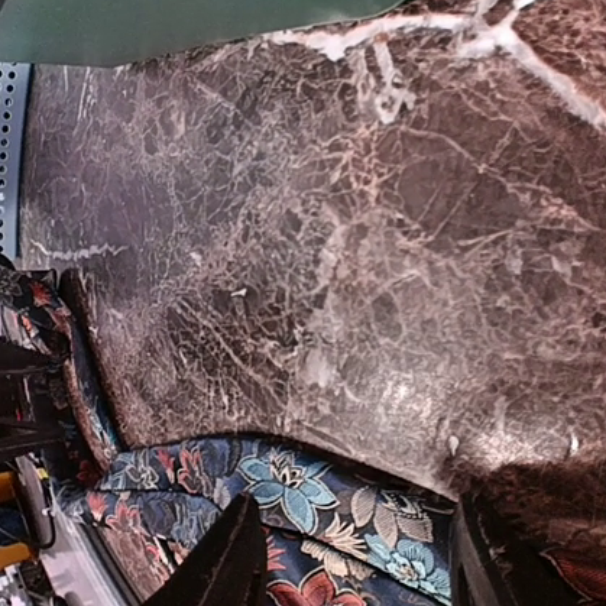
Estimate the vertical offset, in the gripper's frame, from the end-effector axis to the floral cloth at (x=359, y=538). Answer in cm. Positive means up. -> -2.4
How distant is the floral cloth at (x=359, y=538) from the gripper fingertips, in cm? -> 2.6
